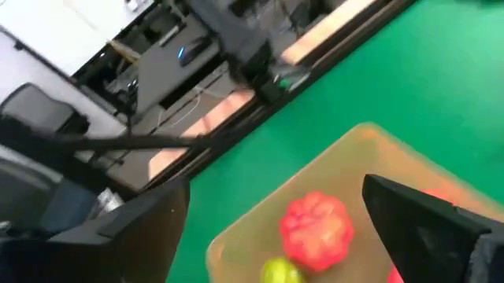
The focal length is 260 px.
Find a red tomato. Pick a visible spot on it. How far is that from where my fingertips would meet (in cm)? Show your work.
Where the fingertips would meet: pixel (282, 186), depth ≈ 10.9 cm
Red tomato: pixel (316, 228), depth ≈ 26.9 cm
Ahead = object depth − fingertip depth = 26.9 − 10.9 = 16.0 cm
Right of the fingertips ≈ 5.2 cm
Down from the fingertips ≈ 7.2 cm
Distance = √(ahead² + right² + down²) = √(16.0² + 5.2² + 7.2²) = 18.3 cm
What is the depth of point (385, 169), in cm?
30.8
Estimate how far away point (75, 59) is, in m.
2.570
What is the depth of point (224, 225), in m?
0.420
